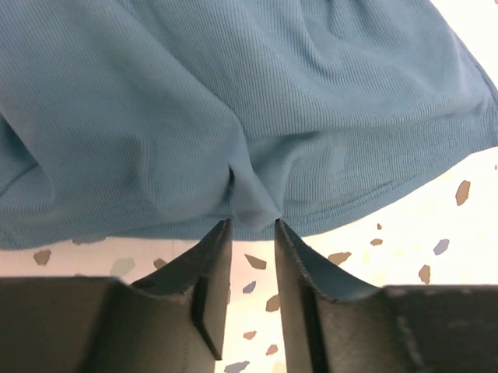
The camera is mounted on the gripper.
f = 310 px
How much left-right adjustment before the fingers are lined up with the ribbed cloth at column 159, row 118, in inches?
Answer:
1.9 to the left
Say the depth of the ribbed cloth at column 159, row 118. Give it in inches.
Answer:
6.3
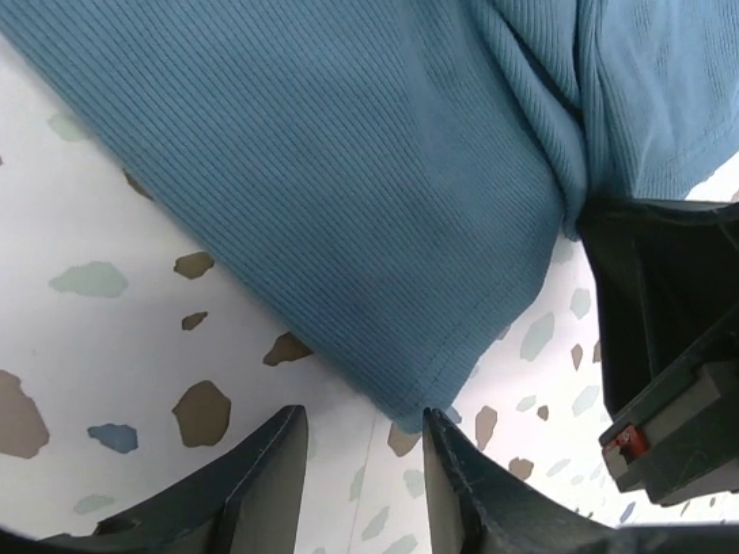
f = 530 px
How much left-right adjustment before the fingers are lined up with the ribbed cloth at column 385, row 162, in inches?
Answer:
0.3 to the right
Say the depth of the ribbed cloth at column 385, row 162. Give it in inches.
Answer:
5.2
